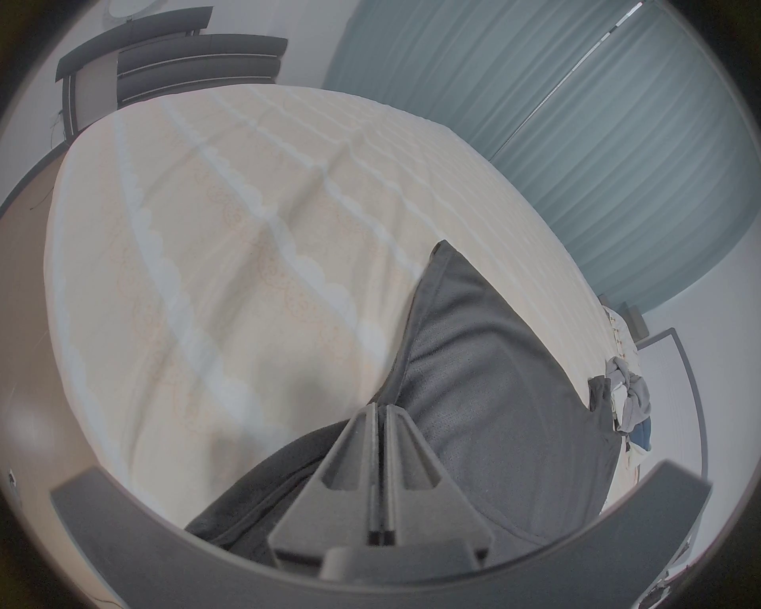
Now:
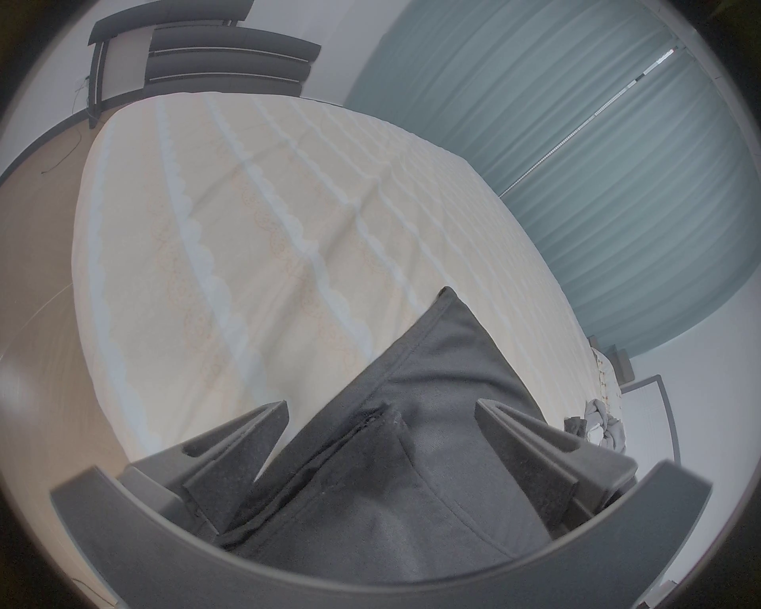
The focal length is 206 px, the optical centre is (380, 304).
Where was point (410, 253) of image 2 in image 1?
[394, 210]
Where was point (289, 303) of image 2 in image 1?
[247, 275]
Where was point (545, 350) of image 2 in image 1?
[558, 307]
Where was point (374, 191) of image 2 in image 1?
[346, 154]
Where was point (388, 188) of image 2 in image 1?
[361, 151]
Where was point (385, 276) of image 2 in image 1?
[365, 235]
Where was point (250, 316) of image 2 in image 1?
[201, 295]
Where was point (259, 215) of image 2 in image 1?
[213, 190]
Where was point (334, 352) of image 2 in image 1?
[306, 325]
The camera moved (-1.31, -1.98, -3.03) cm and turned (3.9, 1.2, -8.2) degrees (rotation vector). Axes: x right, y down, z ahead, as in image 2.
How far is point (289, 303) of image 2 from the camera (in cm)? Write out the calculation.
Same point in image 1: (247, 275)
Lens distortion: too large to triangulate
Depth by eye ≈ 13.4 cm
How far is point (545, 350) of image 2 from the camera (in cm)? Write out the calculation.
Same point in image 1: (558, 307)
Lens distortion: too large to triangulate
Depth by eye ≈ 37.3 cm
